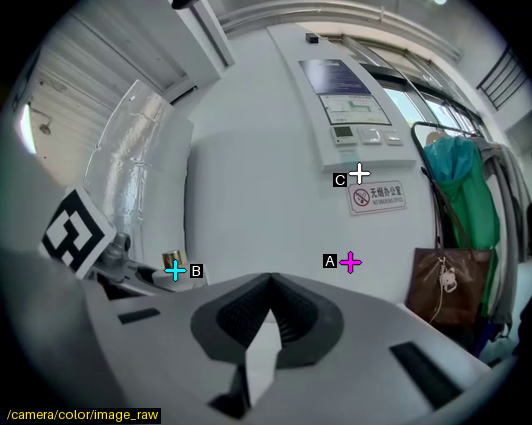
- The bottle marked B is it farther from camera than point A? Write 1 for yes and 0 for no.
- 0
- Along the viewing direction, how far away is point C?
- 401 mm.
